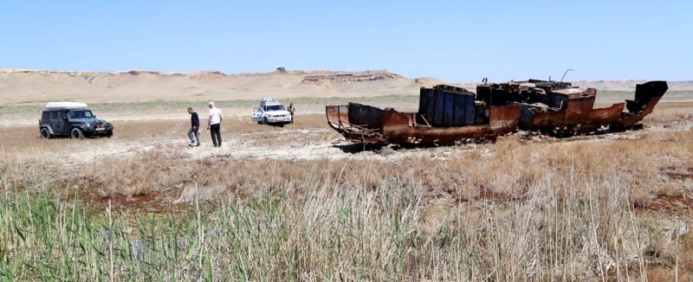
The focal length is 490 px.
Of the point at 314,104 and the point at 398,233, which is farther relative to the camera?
the point at 314,104

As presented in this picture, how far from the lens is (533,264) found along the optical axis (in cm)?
502

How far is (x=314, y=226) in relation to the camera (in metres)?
5.00

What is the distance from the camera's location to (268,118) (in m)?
29.8

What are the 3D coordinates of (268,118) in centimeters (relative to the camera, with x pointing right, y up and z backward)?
(-478, 140, -2984)

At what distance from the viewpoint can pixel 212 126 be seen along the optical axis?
17141mm

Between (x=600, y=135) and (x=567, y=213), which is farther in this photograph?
(x=600, y=135)

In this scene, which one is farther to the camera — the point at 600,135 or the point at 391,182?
the point at 600,135

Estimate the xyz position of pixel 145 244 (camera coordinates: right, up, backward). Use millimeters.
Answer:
(-1957, -1010, -4777)

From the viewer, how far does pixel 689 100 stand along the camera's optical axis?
5806 cm

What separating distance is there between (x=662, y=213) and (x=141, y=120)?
37.5m

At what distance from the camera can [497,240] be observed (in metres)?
5.04

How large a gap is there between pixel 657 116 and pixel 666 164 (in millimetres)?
18540

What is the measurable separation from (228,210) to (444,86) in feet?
47.5

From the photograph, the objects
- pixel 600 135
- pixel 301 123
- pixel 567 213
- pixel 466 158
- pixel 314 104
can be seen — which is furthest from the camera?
pixel 314 104

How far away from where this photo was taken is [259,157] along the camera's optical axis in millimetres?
15148

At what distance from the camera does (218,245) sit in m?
4.86

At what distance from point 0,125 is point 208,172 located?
104 ft

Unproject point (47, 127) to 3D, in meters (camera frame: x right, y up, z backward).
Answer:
(-14.23, 0.64, -23.28)

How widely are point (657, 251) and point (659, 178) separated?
516 cm

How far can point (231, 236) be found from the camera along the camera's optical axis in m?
4.95

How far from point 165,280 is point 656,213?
7.71 m

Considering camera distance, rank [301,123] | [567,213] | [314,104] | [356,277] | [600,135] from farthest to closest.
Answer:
[314,104] > [301,123] > [600,135] > [567,213] > [356,277]
